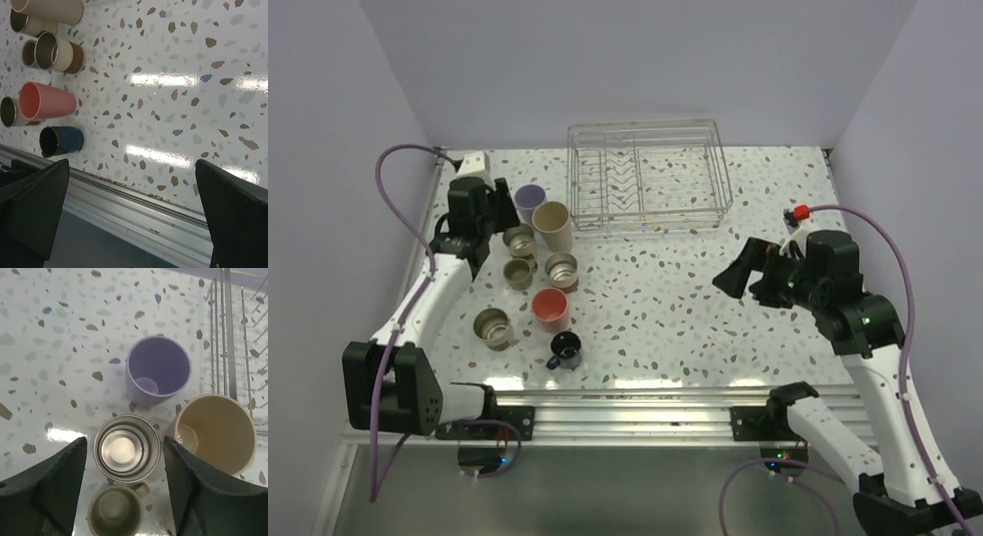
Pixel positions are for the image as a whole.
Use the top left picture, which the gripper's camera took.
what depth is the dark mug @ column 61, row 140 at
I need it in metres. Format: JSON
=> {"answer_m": 0.449}
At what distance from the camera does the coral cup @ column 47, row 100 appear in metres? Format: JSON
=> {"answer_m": 0.445}
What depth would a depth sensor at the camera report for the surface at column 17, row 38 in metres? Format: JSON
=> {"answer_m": 0.648}
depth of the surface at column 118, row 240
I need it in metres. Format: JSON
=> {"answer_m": 0.469}
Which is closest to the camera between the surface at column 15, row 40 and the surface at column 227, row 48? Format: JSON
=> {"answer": "surface at column 227, row 48"}
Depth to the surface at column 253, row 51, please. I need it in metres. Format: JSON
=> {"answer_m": 0.322}
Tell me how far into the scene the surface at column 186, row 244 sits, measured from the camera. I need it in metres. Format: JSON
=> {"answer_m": 0.386}
